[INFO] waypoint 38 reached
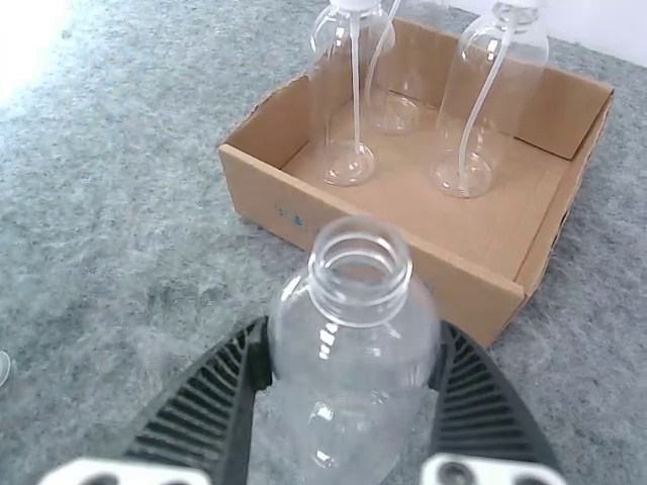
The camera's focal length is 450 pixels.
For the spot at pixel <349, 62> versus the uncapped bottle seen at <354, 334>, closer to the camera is the uncapped bottle seen at <354, 334>.
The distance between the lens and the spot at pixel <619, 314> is 0.242 m.
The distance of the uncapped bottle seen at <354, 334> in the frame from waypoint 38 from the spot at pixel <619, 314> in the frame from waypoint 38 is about 0.197 m.
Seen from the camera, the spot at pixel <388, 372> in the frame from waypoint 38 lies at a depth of 0.114 m.
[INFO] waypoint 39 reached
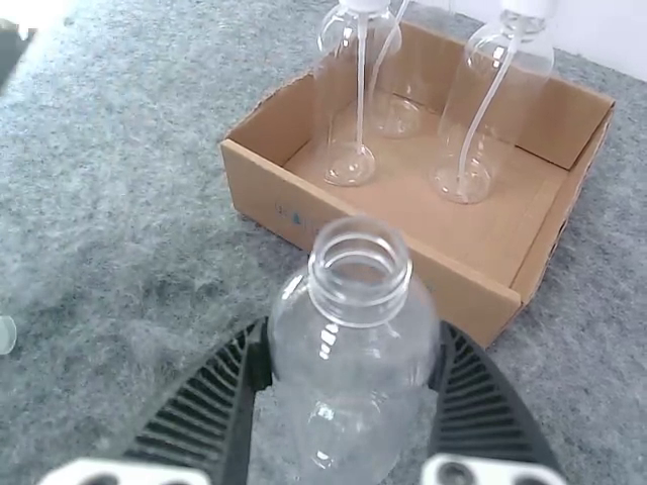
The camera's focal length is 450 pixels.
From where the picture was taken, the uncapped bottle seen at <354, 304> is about 0.100 m away.
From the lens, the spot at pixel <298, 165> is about 0.293 m away.
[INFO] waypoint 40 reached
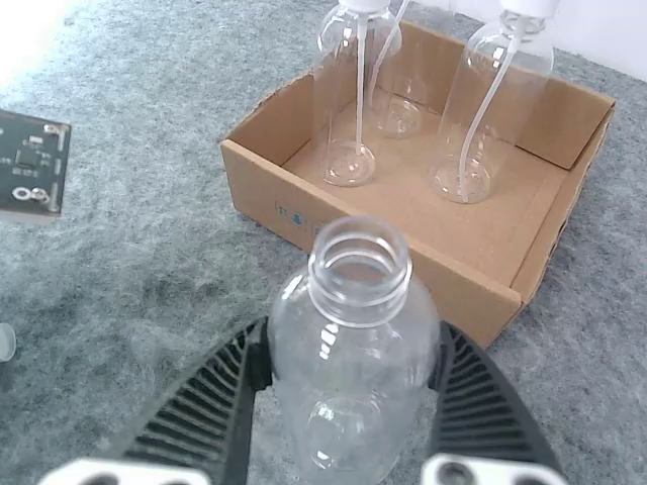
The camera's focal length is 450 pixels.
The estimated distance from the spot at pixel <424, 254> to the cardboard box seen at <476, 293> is 0.026 m.
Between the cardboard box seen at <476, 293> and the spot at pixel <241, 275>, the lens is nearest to the cardboard box seen at <476, 293>.
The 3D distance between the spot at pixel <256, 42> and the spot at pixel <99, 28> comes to 0.130 m.
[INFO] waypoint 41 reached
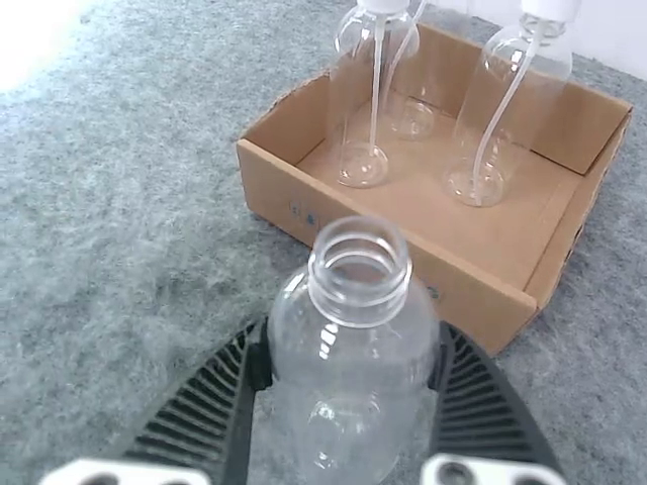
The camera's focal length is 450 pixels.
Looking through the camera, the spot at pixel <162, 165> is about 0.289 m away.
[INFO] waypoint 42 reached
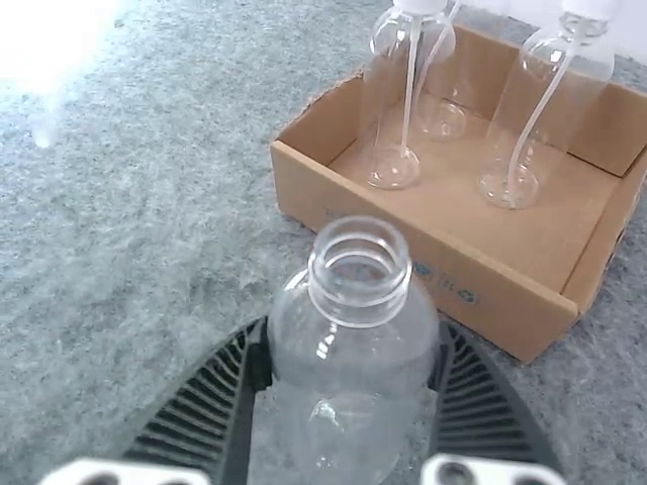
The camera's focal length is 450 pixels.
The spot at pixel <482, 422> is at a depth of 0.090 m.
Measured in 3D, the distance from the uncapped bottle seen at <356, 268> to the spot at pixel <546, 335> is 0.125 m.
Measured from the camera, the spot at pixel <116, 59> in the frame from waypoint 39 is 0.353 m away.
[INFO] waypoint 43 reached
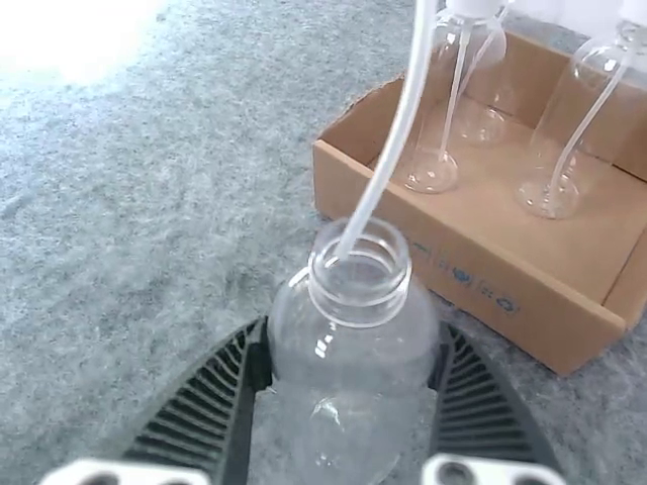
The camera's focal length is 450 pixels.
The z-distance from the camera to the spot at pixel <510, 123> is 0.320 m.
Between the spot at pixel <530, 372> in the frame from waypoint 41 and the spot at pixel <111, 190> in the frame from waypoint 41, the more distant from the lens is the spot at pixel <111, 190> in the frame from waypoint 41.
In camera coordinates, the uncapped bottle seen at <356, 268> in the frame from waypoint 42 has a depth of 0.110 m.
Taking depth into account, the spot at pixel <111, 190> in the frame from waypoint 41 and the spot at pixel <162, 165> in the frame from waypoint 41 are 0.034 m apart.
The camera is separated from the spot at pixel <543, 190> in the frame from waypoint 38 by 0.287 m.
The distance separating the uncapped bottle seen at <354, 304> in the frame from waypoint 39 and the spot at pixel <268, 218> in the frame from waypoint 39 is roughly 0.158 m.
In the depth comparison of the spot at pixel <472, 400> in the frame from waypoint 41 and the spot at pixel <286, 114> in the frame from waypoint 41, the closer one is the spot at pixel <472, 400> in the frame from waypoint 41.
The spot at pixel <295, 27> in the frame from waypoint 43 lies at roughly 0.391 m from the camera.
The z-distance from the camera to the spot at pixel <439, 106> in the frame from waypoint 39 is 0.325 m.
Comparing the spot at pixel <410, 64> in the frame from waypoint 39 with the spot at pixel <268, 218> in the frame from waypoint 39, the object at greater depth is the spot at pixel <410, 64> in the frame from waypoint 39.
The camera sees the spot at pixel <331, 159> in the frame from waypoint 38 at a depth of 0.297 m.
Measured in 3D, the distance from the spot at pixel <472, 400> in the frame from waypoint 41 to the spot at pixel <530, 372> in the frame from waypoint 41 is 0.148 m.
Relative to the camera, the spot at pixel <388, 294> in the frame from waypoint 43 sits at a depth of 0.102 m.
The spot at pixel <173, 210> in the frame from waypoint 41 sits 0.268 m from the camera.
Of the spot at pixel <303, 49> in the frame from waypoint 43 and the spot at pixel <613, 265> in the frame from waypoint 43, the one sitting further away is the spot at pixel <303, 49> in the frame from waypoint 43.
